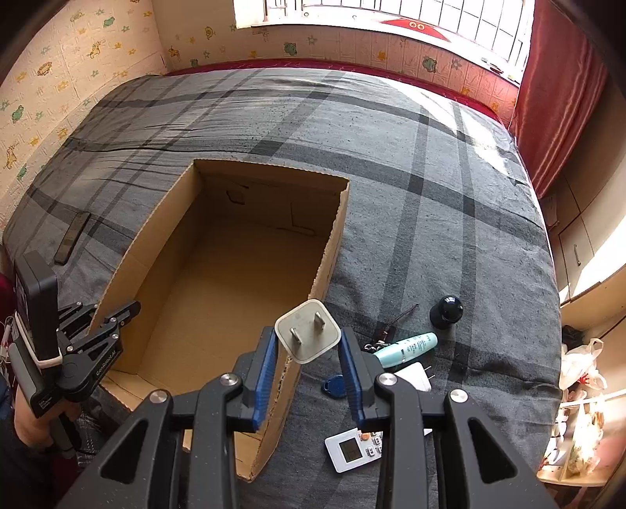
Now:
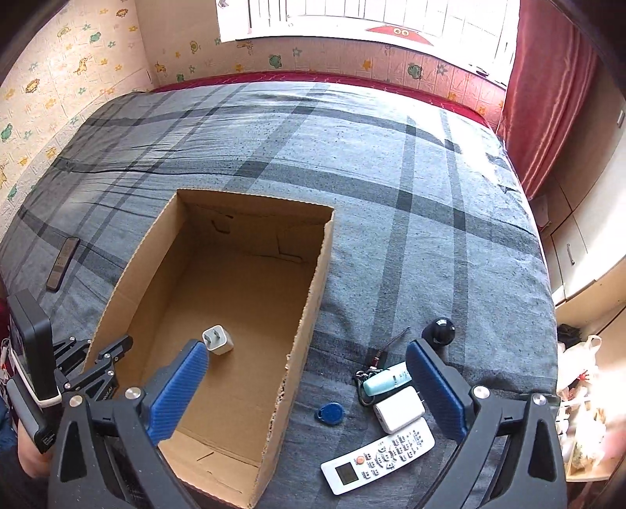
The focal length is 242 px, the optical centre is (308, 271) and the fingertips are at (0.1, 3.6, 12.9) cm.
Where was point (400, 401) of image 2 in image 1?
[408, 376]
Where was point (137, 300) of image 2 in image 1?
[147, 265]
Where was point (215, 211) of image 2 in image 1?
[231, 181]
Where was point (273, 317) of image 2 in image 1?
[283, 286]
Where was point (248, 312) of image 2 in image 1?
[259, 281]
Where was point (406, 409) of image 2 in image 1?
[414, 385]
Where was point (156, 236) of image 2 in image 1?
[171, 203]
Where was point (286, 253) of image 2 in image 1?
[299, 225]
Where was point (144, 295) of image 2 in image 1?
[155, 260]
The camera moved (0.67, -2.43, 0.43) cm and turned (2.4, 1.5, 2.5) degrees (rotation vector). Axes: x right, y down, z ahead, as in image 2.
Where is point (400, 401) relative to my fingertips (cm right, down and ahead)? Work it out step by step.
Match in image 1: (408, 376)
Lens distortion: too large to triangulate
Depth by eye ≈ 23.3 cm
Right of the camera ≈ 10.5 cm
Down from the camera ≈ 14.9 cm
From the fingertips = (right, down, depth) − fingertips = (10.5, 14.9, 23.3) − (0.1, 3.6, 12.9) = (10.4, 11.3, 10.4) cm
Is that point where the fingertips would close? no
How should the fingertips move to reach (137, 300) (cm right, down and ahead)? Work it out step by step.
Match in image 1: (147, 265)
Lens distortion: too large to triangulate
Depth by eye ≈ 23.3 cm
Right of the camera ≈ -20.5 cm
Down from the camera ≈ 3.4 cm
From the fingertips = (right, down, depth) − fingertips = (-20.5, 3.4, 23.3) − (0.1, 3.6, 12.9) = (-20.6, -0.2, 10.4) cm
Is that point where the fingertips would close? no
